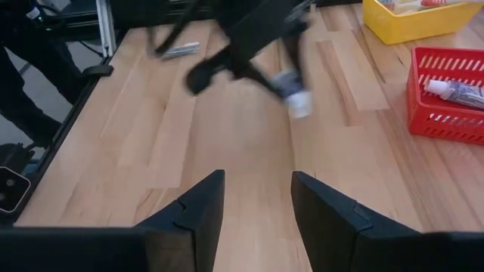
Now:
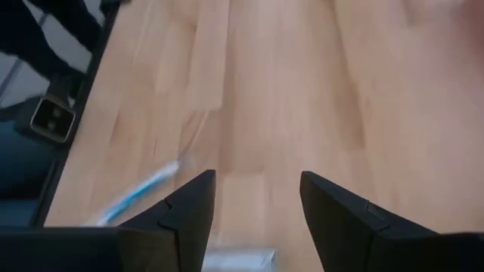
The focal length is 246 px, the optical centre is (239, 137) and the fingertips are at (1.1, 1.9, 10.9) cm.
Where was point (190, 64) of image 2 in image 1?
[156, 141]
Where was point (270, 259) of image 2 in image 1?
out of view
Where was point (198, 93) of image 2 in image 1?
[159, 170]
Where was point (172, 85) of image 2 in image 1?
[135, 160]
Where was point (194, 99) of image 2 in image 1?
[155, 176]
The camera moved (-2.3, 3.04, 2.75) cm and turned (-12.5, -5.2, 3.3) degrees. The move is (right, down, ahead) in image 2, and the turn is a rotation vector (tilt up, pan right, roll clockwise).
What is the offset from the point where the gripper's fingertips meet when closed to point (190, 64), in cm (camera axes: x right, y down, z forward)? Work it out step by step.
Same point in image 1: (156, 141)
Lens distortion: small
With the camera's turn undone = (156, 141) rotated by (12.5, 5.2, -3.3) degrees = (178, 91)
Parallax in y = 91 - 64 = 27 px
Pixels from centre = 91 - 137 = -46 px
Depth = (focal length · move down - pixels from centre · move ahead) / parallax = (246 · 3.04 - (-46) · 2.75) / 27 = (747.84 - (-126.5)) / 27 = 874.34 / 27 = 32.4 cm
Right of the camera = (x - centre x) · depth / focal length = (190 - 239) · 32.4 / 246 = -6.5 cm
Down from the camera = (y - centre y) · depth / focal length = (64 - 137) · 32.4 / 246 = -9.6 cm
From the fingertips = (right, down, depth) - fingertips = (-6.5, -9.6, 32.4) - (1.1, 1.9, 10.9) = (-7.6, -11.5, 21.5) cm
If I closed now, would that point be between the fingertips? no
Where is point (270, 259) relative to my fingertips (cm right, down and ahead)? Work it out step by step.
Same point in image 1: out of view, so can't triangulate
Estimated depth ≈ 19.5 cm
Right of the camera = (x - centre x) · depth / focal length = (270 - 239) · 19.5 / 246 = 2.5 cm
Down from the camera = (y - centre y) · depth / focal length = (259 - 137) · 19.5 / 246 = 9.7 cm
From the fingertips = (right, down, depth) - fingertips = (2.5, 9.7, 19.5) - (1.1, 1.9, 10.9) = (1.4, 7.8, 8.6) cm
If I closed now, would that point be between the fingertips? no
